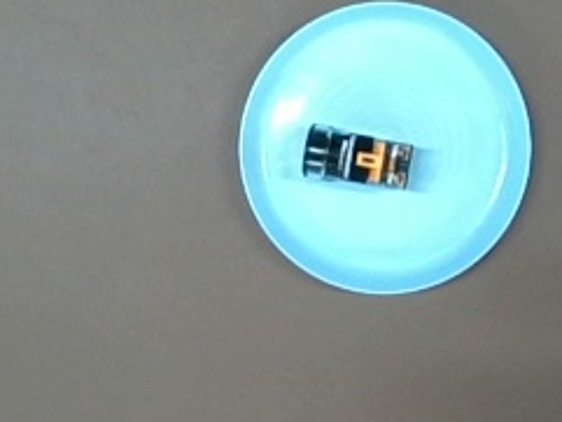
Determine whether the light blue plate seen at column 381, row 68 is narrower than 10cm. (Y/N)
N
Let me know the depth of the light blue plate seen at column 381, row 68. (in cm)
About 58.4cm from the camera.
